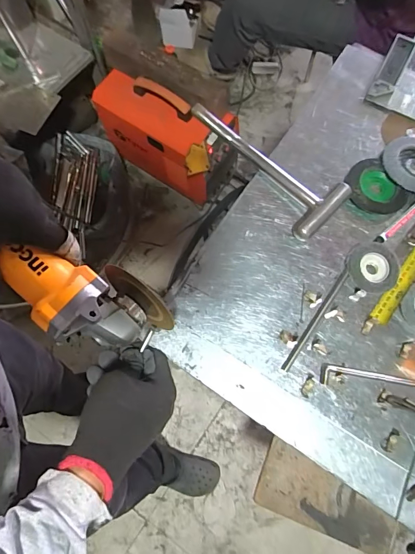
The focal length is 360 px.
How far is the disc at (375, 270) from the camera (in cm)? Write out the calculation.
Edge pixels: (345, 265), (399, 265)
Real span ~ 6.7 cm
Span in pixels = 399 - 345 = 54 px
Depth = focal length * real span / span in pixels = 360 * 6.7 / 54 = 44.7 cm
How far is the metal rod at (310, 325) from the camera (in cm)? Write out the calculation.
Edge pixels: (347, 270), (284, 371)
Real span ~ 14.5 cm
Span in pixels = sqrt((347 - 284)**2 + (371 - 270)**2) = 119 px
Depth = focal length * real span / span in pixels = 360 * 14.5 / 119 = 43.9 cm
